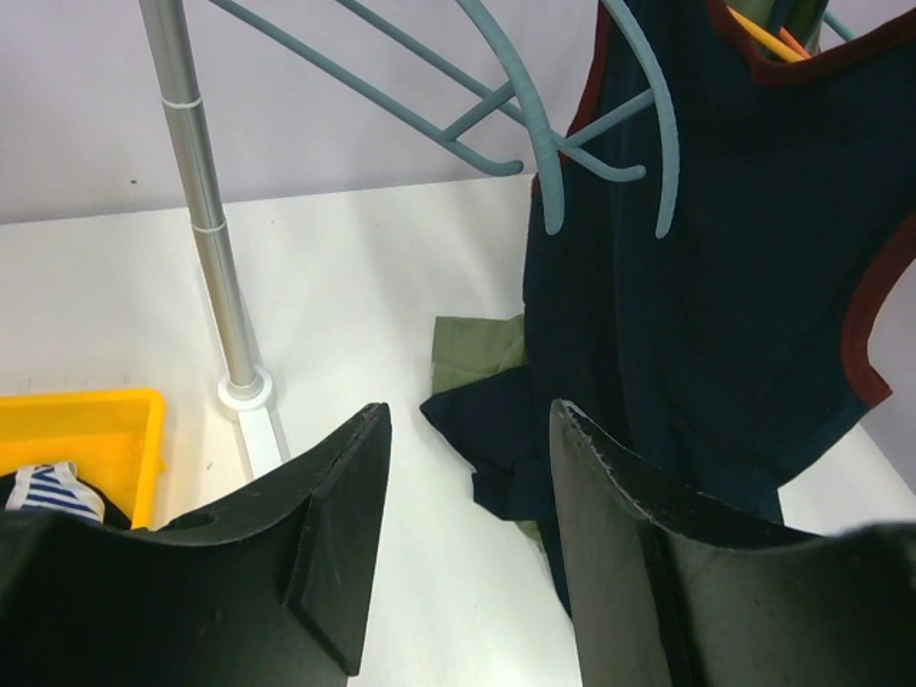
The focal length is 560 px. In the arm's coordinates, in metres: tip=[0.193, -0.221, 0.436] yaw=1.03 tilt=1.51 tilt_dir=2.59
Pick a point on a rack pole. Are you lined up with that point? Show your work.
Rack pole: pixel (192, 132)
Going straight down, the gripper lands at: (378, 653)
Error right in the picture ≈ -0.153 m
Error up in the picture ≈ 0.222 m
Picture right, in the arm's axes = (cos(yaw), sin(yaw)) = (cos(1.03), sin(1.03)) = (0.515, 0.857)
Picture up, in the arm's axes = (-sin(yaw), cos(yaw)) = (-0.857, 0.515)
Move = error right × picture right + error up × picture up = -0.153 × (0.515, 0.857) + 0.222 × (-0.857, 0.515) = (-0.269, -0.017) m
Goal = tip + move = (0.193, -0.221) + (-0.269, -0.017) = (-0.076, -0.238) m
Length of the move = √((-0.269)² + (-0.017)²) = 0.270 m
Lined up (within 0.02 m)? 0.270 ≥ 0.02, so no
